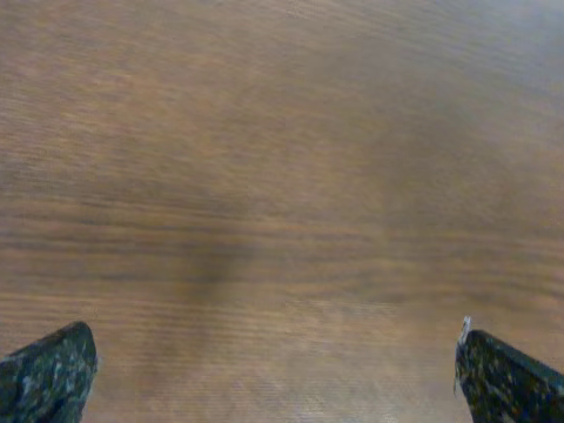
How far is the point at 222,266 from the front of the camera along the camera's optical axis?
6.15 inches

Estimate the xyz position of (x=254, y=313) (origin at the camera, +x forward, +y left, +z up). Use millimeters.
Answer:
(153, 11, -41)

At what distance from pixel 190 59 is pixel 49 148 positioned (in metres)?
0.079

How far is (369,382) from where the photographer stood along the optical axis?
0.156 metres

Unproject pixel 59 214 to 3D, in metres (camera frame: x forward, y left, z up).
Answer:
(0.145, 0.084, -0.001)

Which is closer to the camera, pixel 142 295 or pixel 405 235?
pixel 142 295

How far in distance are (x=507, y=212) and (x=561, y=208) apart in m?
0.047

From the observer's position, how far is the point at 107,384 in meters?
0.128

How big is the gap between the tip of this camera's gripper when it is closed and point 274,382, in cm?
5.8

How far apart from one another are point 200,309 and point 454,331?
0.118 metres

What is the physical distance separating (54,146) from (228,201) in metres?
0.073

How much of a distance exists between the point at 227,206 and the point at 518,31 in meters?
0.289

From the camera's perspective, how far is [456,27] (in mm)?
274

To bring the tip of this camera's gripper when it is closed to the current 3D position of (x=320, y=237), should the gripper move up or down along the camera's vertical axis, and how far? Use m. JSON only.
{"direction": "up", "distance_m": 0.022}

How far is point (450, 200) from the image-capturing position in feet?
0.682

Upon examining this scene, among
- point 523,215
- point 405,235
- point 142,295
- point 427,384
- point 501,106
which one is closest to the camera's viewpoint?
point 142,295

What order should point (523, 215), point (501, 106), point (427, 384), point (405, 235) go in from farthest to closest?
1. point (501, 106)
2. point (523, 215)
3. point (405, 235)
4. point (427, 384)

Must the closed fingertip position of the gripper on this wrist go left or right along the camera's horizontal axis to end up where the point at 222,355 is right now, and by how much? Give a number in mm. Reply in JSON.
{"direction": "left", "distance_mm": 22}

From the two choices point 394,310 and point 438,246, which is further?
point 438,246

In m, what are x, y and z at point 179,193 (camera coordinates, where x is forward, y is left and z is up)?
(0.163, 0.044, 0.008)

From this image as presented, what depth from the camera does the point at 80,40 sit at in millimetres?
177

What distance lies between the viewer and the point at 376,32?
24.4 centimetres

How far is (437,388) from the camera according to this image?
0.537 ft

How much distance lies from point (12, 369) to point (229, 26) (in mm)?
192

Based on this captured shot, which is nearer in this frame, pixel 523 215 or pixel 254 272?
pixel 254 272

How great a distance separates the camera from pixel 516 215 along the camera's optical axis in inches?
8.63

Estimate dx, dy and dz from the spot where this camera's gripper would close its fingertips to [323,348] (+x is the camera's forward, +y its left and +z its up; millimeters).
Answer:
(61, -17, -22)
